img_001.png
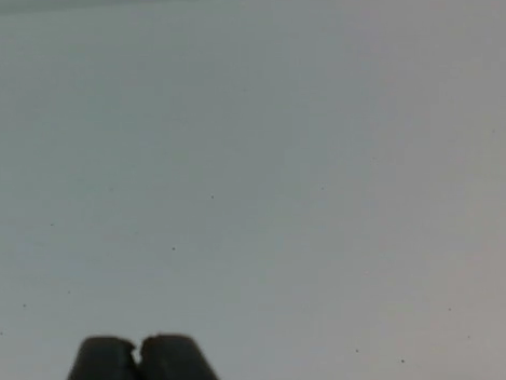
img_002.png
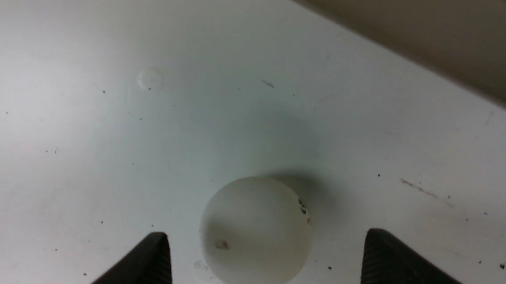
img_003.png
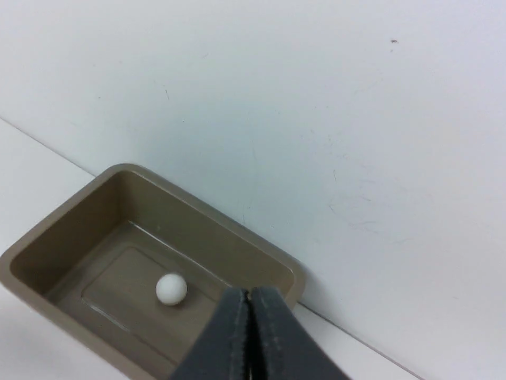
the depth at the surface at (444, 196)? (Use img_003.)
I'd estimate 0.455 meters.

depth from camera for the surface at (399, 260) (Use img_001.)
It's 0.395 meters away.

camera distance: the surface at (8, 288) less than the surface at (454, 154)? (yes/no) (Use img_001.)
yes

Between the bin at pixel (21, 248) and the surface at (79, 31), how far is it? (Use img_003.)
That's roughly 0.261 meters.

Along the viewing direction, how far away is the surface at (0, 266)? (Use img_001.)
The depth is 0.383 meters.

